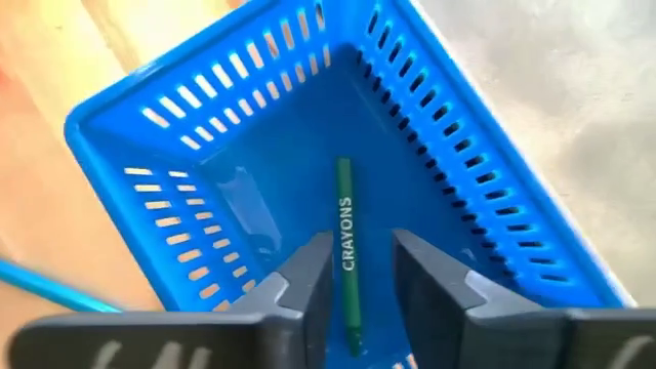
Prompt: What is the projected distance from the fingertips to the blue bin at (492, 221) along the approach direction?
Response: 0.7 in

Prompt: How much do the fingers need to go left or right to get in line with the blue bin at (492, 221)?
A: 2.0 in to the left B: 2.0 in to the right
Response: B

